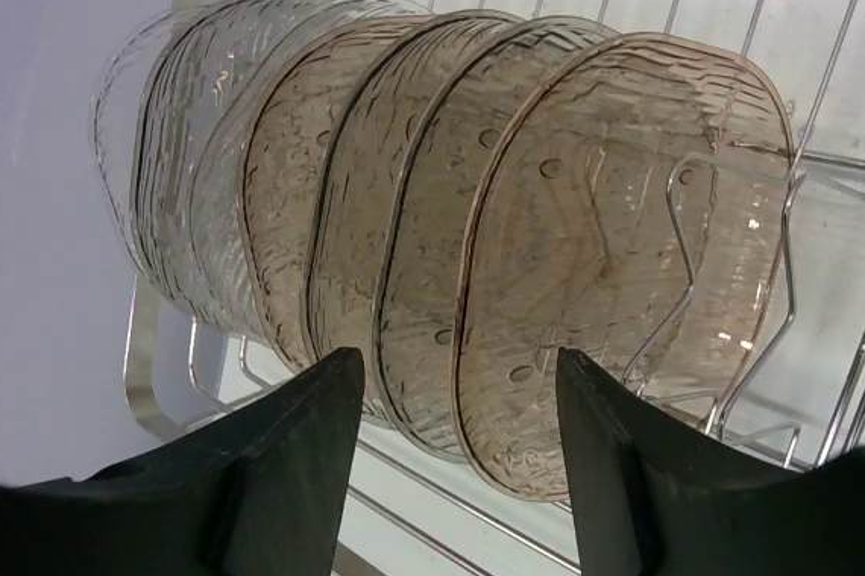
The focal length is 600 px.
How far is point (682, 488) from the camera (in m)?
0.06
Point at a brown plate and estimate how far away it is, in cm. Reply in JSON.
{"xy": [457, 132], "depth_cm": 15.6}
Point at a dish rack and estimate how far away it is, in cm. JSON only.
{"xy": [849, 15], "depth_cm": 21.9}
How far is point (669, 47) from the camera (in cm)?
17.3
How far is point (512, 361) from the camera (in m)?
0.17
